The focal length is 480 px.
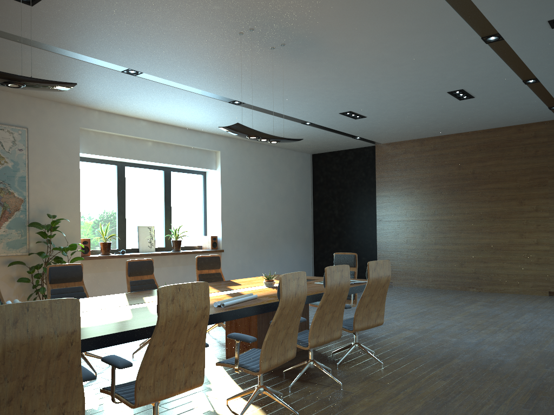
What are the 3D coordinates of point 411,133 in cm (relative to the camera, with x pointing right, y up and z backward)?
(318, 226, -1128)

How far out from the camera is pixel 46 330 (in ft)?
7.51

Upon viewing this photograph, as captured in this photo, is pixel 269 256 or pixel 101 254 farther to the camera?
pixel 269 256

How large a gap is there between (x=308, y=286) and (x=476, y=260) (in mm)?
6939

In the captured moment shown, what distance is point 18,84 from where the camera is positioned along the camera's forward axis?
3.44m

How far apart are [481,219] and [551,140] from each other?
2.17m

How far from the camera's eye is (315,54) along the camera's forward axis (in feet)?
20.2

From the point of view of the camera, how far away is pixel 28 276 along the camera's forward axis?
7.74m

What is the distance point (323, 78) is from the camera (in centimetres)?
710

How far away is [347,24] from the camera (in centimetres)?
527

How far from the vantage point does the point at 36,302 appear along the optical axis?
7.44ft

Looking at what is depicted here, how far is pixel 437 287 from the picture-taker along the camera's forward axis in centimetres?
1159

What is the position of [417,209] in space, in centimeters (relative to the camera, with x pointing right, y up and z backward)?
(351, 50, -1193)

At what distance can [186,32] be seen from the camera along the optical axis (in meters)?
5.42

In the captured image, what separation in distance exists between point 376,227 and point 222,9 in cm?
877

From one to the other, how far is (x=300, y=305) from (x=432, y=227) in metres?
8.73

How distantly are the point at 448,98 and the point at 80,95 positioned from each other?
6191 millimetres

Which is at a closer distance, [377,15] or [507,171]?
[377,15]

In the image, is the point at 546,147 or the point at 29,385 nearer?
the point at 29,385

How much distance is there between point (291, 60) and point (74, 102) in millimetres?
4119

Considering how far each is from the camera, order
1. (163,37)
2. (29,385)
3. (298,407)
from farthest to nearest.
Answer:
(163,37) > (298,407) > (29,385)

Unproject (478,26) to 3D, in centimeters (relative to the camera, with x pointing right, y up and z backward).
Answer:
(226, 229, -538)

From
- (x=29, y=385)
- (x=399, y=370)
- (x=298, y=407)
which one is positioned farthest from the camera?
(x=399, y=370)
